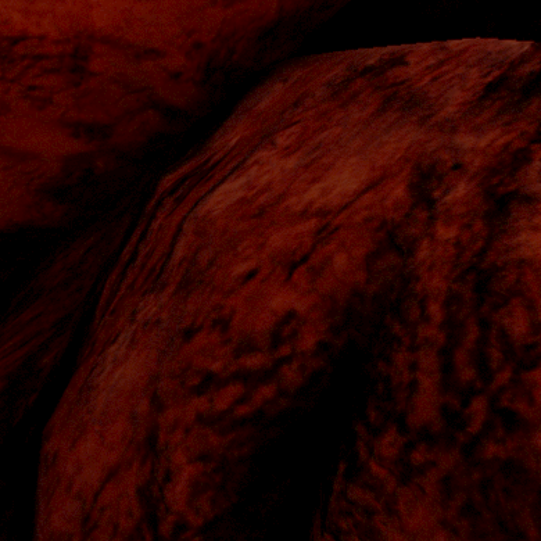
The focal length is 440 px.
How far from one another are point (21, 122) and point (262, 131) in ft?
6.50

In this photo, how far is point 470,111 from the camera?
2.32m

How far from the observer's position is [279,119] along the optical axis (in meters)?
3.21

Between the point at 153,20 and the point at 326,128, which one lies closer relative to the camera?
the point at 326,128

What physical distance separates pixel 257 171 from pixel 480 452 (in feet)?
6.54

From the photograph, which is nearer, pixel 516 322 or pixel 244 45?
pixel 516 322

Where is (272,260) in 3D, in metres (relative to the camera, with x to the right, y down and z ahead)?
(0.02, -0.05, 2.18)

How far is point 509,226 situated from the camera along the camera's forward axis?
168 centimetres

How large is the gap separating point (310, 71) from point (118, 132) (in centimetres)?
176

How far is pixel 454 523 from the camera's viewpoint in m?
1.40

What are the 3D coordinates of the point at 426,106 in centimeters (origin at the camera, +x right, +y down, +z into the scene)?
(94, -99, 251)

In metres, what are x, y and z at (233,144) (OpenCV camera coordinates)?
(-0.26, -0.95, 3.39)

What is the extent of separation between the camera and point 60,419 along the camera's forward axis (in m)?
2.56

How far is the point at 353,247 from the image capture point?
6.71 feet

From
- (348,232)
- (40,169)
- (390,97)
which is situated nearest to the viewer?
(348,232)

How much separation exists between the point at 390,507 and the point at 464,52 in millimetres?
2870

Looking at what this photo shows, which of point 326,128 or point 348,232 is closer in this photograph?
point 348,232

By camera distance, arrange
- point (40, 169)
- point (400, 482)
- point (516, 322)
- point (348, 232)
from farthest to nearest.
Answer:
point (40, 169), point (348, 232), point (400, 482), point (516, 322)

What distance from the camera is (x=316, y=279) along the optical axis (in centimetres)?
202

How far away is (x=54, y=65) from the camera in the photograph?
3.49 metres

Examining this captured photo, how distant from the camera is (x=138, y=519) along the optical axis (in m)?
2.00

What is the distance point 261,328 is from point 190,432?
1.65 feet

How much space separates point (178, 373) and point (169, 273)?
70cm
